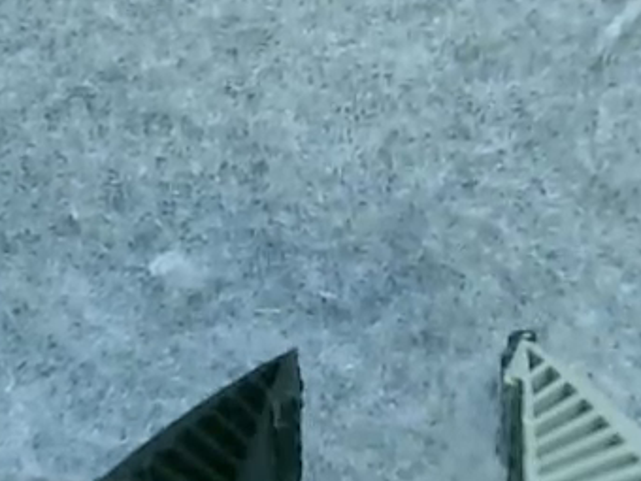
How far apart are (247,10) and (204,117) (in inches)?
0.76

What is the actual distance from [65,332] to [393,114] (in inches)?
2.63

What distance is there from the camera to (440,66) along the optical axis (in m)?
0.140

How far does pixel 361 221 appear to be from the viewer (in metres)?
0.142

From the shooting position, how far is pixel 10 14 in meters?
0.149

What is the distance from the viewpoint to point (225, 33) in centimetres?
14.4

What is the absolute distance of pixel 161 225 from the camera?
14.5 centimetres

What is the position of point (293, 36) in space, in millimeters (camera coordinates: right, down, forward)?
(-5, -34, 143)

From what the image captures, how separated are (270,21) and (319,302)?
0.156 feet

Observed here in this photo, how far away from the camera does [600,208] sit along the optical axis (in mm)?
137

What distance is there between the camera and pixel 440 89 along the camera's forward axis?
140 millimetres

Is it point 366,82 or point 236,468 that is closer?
point 236,468

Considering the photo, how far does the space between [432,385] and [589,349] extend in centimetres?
2.6

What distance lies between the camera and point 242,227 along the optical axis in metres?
0.144

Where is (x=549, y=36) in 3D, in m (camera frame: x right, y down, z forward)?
(0.037, -0.033, 0.138)

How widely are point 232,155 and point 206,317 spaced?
28 millimetres

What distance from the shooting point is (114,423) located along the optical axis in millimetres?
145

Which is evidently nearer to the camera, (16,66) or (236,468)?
(236,468)

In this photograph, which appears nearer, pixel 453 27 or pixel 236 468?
pixel 236 468

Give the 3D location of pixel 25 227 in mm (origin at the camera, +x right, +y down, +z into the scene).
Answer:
(-51, -2, 148)

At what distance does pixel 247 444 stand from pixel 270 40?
0.068 metres
